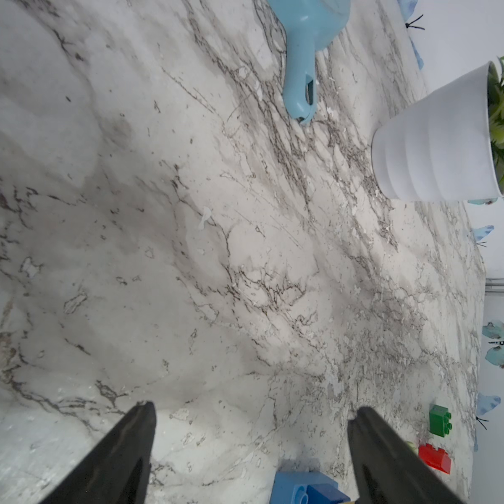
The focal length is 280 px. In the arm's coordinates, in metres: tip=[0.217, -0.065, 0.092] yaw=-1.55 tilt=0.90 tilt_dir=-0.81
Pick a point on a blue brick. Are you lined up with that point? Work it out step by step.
Blue brick: pixel (302, 487)
Going straight down, the gripper lands at: (145, 364)
Gap right in the image: about 0.113 m
Gap up in the image: about -0.098 m
Image right, in the arm's axes = (cos(yaw), sin(yaw)) = (cos(-1.55), sin(-1.55)) = (0.021, -1.000)
Image up, in the arm's axes = (-sin(yaw), cos(yaw)) = (1.000, 0.021)
Move = gap right * image right + gap up * image up = 0.113 * (0.021, -1.000) + (-0.098) * (1.000, 0.021) = (-0.096, -0.115) m
Target = tip + move = (0.217, -0.065) + (-0.096, -0.115) = (0.121, -0.180) m
Length of the move = sqrt((-0.096)^2 + (-0.115)^2) = 0.150 m
Lined up (within 0.02 m)? 0.150 >= 0.02, so no
